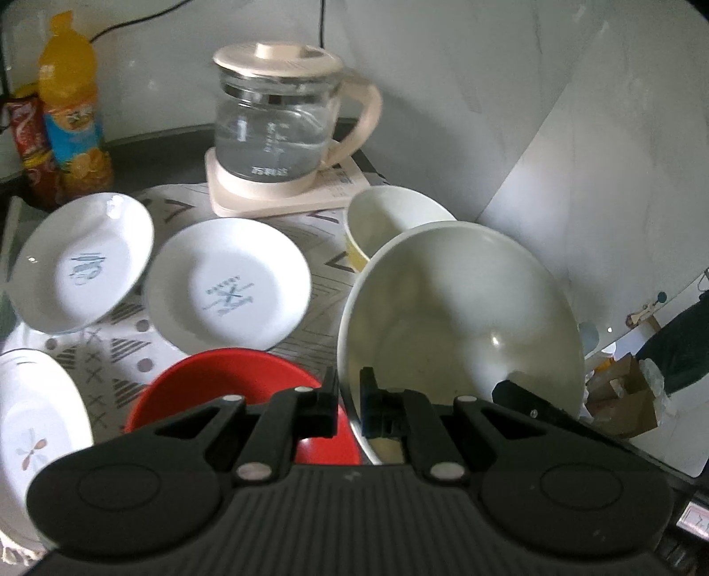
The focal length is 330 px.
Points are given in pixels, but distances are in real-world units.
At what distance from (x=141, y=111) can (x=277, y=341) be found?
0.401 meters

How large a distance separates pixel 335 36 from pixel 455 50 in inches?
9.37

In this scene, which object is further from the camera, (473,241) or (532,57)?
(532,57)

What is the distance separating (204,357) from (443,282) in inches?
6.86

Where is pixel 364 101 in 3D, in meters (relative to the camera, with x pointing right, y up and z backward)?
(0.015, 0.246, -0.360)

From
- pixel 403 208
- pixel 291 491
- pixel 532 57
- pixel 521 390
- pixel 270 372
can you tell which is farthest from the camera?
pixel 532 57

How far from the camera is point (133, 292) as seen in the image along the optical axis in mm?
305

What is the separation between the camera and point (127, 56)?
0.887 feet

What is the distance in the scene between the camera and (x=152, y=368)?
0.269m

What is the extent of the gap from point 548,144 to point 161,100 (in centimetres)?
90.2

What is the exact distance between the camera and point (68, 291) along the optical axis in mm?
277

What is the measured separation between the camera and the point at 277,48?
279 mm

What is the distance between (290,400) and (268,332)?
0.232 meters

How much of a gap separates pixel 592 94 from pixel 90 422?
3.608 feet

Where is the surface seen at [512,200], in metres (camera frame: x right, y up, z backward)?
(0.487, 0.298, -0.890)

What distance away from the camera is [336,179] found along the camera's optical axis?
0.452 metres

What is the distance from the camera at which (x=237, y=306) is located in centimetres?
33.0

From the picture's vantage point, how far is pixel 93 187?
330mm

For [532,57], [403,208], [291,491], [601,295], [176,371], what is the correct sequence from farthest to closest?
[601,295], [532,57], [403,208], [176,371], [291,491]

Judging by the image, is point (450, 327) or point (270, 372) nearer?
point (450, 327)

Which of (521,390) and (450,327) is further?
(450,327)

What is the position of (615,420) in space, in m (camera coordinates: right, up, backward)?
(0.899, -0.420, -0.798)

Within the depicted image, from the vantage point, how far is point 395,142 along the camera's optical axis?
2.060ft
